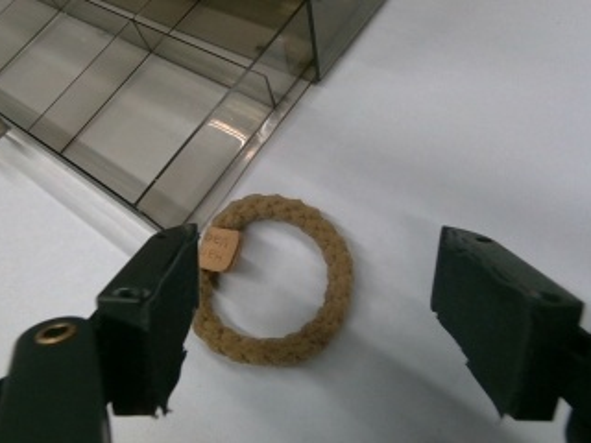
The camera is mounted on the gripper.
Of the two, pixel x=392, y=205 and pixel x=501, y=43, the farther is pixel x=501, y=43.
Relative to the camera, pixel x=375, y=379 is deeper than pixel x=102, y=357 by 5.1 cm.
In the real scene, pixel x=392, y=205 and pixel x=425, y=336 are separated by 4.3 cm, point to point.
